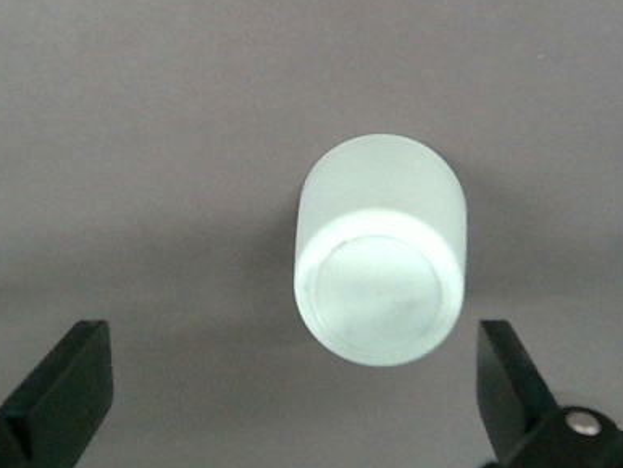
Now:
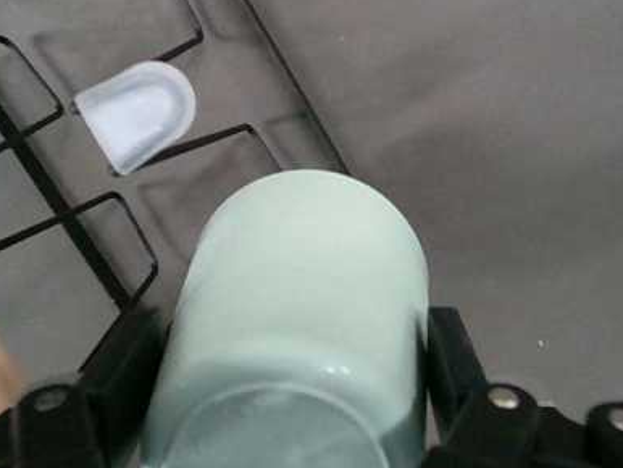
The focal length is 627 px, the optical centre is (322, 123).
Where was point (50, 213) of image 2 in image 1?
out of view
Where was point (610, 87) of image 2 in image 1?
hidden
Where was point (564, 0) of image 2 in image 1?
[57, 297]
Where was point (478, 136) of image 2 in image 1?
out of view
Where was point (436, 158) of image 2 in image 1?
out of view
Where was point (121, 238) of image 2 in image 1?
out of view
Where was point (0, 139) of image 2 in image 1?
out of view
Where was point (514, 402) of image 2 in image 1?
on the gripper
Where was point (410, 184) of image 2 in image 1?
out of view
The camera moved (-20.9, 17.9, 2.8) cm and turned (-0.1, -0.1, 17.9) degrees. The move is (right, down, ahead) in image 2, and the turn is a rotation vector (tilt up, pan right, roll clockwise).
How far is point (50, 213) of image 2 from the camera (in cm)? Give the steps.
Match in image 1: out of view, so can't triangulate
Estimated depth: about 30.7 cm
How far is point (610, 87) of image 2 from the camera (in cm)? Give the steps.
Match in image 1: hidden, so can't triangulate
Estimated depth: about 29.2 cm
